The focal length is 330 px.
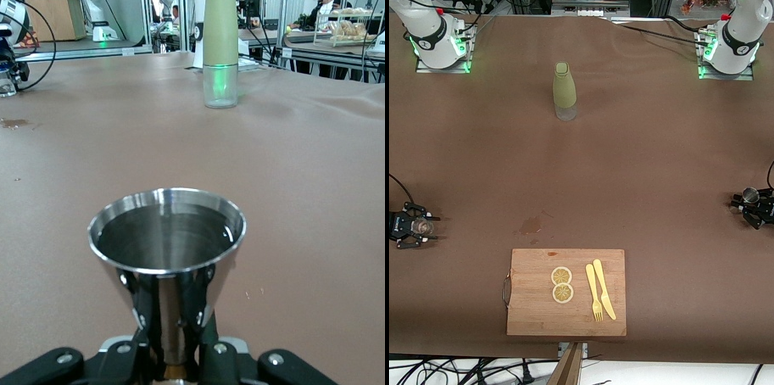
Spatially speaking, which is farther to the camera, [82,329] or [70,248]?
[70,248]

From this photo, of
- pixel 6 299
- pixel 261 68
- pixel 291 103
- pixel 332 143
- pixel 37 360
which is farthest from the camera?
pixel 261 68

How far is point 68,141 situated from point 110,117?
14.5 cm

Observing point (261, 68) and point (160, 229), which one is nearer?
point (160, 229)

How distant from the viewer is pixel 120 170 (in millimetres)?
421

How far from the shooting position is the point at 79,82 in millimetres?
1033

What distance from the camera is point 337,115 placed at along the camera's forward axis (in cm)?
60.8

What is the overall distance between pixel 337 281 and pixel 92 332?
170 mm

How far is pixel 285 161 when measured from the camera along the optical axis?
426mm

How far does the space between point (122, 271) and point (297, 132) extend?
1.620 ft

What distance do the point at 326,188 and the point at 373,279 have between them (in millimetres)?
144

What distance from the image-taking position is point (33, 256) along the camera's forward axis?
27.2cm

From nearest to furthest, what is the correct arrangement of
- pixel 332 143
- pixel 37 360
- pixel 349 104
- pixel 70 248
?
pixel 37 360
pixel 70 248
pixel 332 143
pixel 349 104

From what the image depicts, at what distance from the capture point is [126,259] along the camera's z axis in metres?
0.111

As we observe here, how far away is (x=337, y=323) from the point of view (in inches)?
7.82

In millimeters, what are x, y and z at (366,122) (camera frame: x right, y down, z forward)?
(303, -122, 563)

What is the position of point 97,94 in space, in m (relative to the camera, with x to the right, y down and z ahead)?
(-0.242, -0.251, 0.851)

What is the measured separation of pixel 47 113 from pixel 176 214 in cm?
66.7

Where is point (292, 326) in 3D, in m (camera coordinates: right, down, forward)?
(0.062, 0.083, 0.199)

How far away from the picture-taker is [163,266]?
11.9cm

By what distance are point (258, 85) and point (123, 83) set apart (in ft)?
1.291

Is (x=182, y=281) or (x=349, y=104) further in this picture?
(x=349, y=104)

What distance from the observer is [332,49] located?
1.792 m
